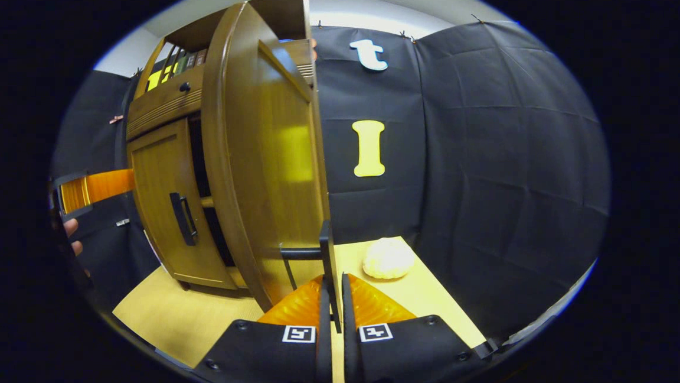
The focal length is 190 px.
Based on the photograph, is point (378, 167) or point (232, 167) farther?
point (378, 167)

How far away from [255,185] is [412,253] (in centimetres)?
55.1

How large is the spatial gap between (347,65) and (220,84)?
0.963 m

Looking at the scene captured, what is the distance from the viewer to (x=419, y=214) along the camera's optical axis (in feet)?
3.356

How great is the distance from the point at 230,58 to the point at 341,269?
67.8 cm

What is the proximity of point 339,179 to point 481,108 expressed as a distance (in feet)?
2.553

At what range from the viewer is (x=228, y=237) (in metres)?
0.107

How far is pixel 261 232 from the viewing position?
0.130 metres

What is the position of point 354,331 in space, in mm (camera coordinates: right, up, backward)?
(8, -72, -64)

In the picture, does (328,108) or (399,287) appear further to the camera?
(328,108)

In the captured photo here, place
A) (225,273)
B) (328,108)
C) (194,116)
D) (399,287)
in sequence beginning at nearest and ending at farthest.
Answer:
(194,116)
(225,273)
(399,287)
(328,108)

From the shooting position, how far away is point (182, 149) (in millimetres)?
271

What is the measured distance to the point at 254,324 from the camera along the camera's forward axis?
59 mm

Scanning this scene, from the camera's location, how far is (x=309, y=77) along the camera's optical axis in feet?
0.952

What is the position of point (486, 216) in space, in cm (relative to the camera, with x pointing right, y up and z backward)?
(64.1, -12.1, -64.0)

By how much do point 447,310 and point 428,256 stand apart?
0.679 m

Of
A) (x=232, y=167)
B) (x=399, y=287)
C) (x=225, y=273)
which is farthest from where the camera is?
(x=399, y=287)

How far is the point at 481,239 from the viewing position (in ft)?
2.152

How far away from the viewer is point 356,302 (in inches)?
3.68

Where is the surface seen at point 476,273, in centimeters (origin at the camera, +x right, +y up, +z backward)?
(66.1, -44.4, -65.2)

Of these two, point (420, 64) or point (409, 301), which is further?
point (420, 64)

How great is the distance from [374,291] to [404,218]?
96.9 cm

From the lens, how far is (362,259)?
2.205 ft
